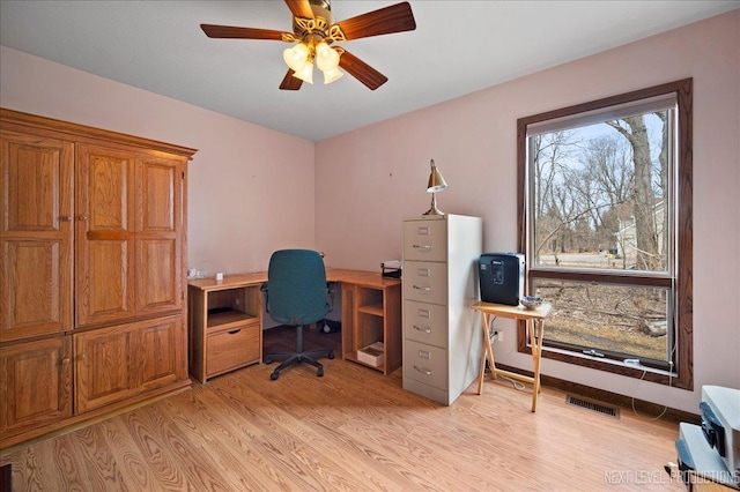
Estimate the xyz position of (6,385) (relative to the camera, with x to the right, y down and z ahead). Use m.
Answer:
(-2.03, 0.78, 1.60)

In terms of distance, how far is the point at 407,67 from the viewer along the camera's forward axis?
2.27m

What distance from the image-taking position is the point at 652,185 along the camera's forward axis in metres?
1.98

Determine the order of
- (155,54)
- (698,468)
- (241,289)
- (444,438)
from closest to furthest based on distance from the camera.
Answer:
(698,468) < (444,438) < (155,54) < (241,289)

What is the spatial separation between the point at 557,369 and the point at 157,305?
3.12 m

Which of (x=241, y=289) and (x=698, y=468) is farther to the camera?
(x=241, y=289)

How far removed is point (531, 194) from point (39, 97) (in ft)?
12.8

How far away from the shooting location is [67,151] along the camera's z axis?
1.77 m

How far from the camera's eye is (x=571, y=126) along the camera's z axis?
222 centimetres

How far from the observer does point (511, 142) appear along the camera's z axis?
245 centimetres

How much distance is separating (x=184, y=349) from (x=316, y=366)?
106cm

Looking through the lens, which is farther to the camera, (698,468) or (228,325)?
(228,325)

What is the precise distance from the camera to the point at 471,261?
2.34 m

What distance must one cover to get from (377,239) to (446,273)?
151cm

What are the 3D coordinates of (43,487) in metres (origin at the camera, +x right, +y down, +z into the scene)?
(-1.57, 1.16, 1.38)

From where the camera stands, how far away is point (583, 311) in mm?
2254

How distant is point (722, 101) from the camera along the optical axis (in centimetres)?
172

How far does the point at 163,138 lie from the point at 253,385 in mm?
2424

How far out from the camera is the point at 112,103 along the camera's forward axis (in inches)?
96.5

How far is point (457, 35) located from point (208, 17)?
1579mm

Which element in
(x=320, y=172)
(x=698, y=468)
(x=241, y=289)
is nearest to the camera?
(x=698, y=468)

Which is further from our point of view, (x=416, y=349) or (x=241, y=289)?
(x=241, y=289)

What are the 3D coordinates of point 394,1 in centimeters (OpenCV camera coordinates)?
(14, -142, 166)
